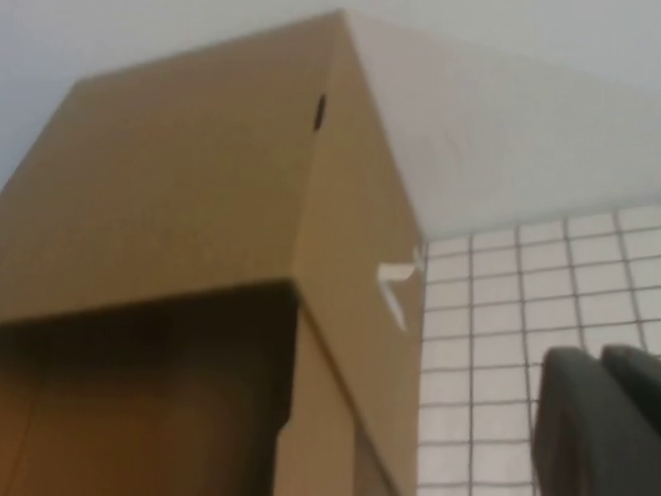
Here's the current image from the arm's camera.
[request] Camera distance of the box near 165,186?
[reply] 0.523m
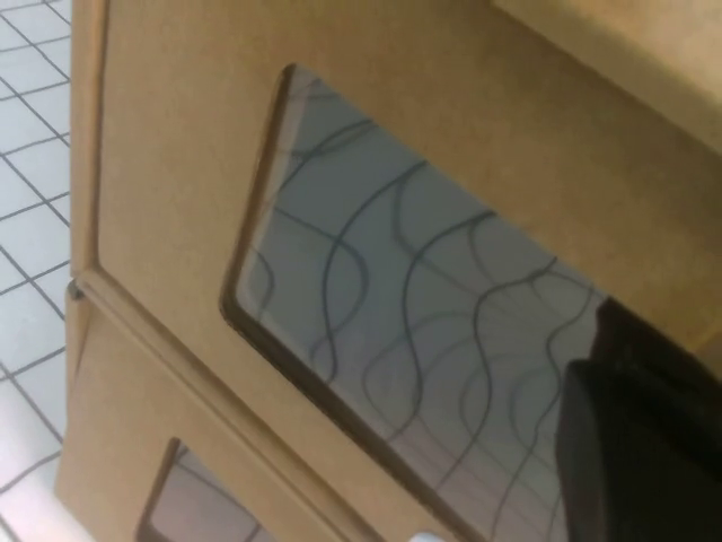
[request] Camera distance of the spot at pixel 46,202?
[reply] 0.423m
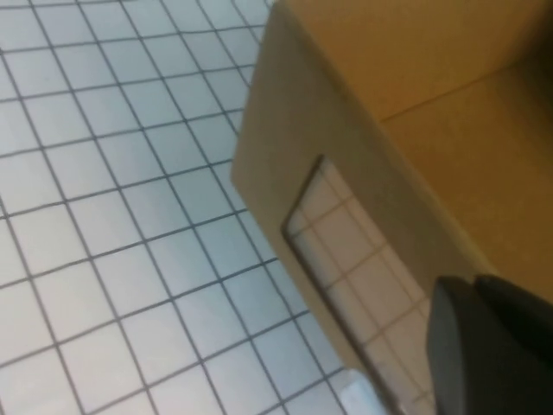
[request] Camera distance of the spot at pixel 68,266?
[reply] 0.355m
